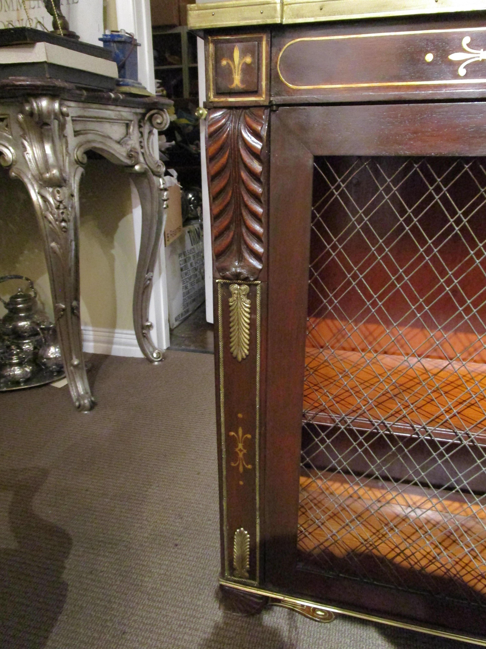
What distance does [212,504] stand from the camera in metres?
1.17

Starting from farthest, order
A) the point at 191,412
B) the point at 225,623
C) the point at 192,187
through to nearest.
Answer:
the point at 192,187 > the point at 191,412 > the point at 225,623

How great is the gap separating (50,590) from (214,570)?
0.32 metres

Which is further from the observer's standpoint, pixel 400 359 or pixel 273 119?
pixel 400 359

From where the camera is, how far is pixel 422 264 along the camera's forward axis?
0.71 metres

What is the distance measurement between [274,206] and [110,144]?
967 mm

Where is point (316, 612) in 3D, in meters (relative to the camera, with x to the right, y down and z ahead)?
(0.13, 0.52, 0.88)

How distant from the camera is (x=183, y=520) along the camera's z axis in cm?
112

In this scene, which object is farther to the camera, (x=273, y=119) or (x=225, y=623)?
(x=225, y=623)

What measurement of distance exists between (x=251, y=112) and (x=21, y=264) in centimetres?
157

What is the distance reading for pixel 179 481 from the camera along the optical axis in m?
1.24

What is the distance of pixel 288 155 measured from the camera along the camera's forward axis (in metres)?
0.61

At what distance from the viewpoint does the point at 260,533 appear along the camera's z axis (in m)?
0.82

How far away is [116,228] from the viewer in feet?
5.86

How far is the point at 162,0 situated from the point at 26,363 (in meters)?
2.60

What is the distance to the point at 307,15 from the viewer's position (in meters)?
0.55

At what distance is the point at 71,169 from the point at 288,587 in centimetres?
110

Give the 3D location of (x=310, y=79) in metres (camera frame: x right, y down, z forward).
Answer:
(0.08, -0.29, 0.58)

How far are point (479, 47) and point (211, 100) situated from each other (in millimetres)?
308

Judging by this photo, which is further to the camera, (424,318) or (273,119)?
(424,318)

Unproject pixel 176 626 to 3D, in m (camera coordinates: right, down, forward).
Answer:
(-0.12, 0.55, 0.88)

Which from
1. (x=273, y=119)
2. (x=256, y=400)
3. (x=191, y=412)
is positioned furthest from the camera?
(x=191, y=412)

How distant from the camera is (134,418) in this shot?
151 cm
